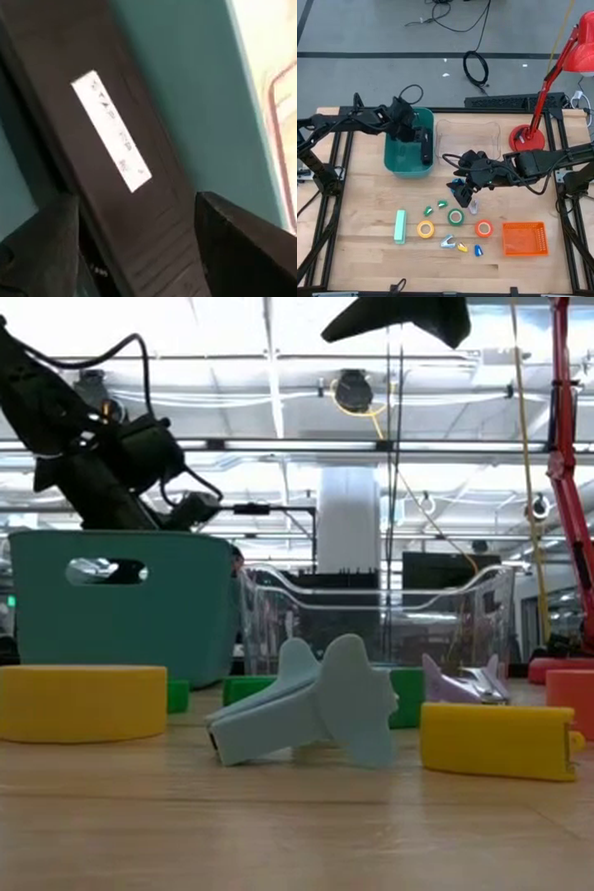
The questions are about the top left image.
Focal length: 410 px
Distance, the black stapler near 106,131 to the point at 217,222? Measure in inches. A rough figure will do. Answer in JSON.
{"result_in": 2}

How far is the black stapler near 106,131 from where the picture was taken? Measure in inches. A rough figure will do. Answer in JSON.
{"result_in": 5}

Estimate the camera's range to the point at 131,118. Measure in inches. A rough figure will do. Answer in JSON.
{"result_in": 5}

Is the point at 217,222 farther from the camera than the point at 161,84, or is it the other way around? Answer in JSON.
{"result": "point at 161,84"}

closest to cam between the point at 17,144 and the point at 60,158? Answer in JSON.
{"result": "point at 60,158"}

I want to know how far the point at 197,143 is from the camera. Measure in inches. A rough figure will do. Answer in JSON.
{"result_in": 6}

